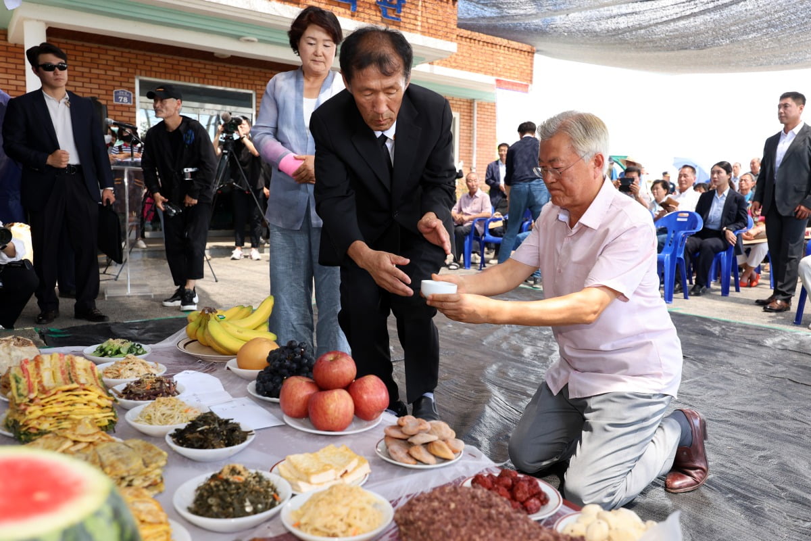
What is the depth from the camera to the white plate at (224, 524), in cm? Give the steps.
Opposite edges: (173, 505), (291, 492)
True span across the view ≈ 22.9 cm
Span in the image = sqrt((291 - 173)^2 + (505 - 492)^2) = 119 px
Focal length ≈ 610 px
Distance from the camera = focal length * true span / span in the image = 610 * 22.9 / 119 = 117.4 cm
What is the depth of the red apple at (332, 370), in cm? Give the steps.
Opposite edges: (312, 370), (356, 370)
True span across the view ≈ 12.8 cm
Span in the image = 356 - 312 = 44 px
Distance from the camera = focal length * true span / span in the image = 610 * 12.8 / 44 = 177.5 cm
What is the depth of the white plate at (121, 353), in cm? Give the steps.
Opposite edges: (82, 354), (149, 346)
True span across the view ≈ 24.4 cm
Span in the image = sqrt((149 - 82)^2 + (354 - 346)^2) = 67 px
Distance from the camera = focal length * true span / span in the image = 610 * 24.4 / 67 = 222.1 cm
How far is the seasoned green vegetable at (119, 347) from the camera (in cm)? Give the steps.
Opposite edges: (93, 351), (146, 351)
True span across the view ≈ 20.2 cm
Span in the image = 146 - 93 = 53 px
Distance from the camera = focal length * true span / span in the image = 610 * 20.2 / 53 = 232.5 cm
